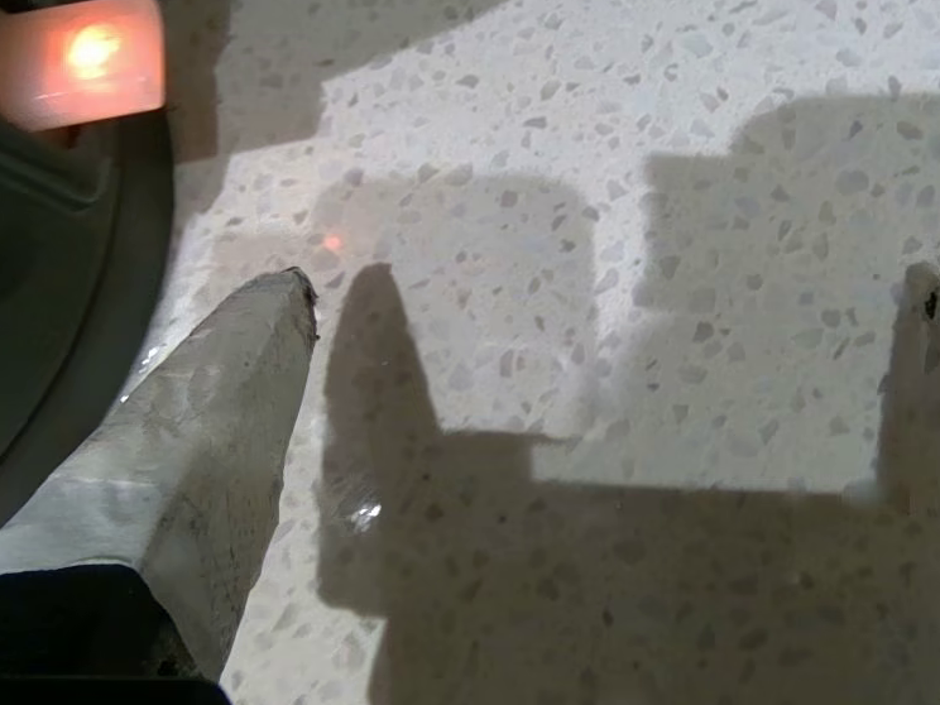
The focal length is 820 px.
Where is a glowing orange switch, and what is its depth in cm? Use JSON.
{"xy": [76, 60], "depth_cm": 12.1}
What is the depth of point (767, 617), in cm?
13.0
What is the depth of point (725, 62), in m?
0.152
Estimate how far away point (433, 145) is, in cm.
15.7
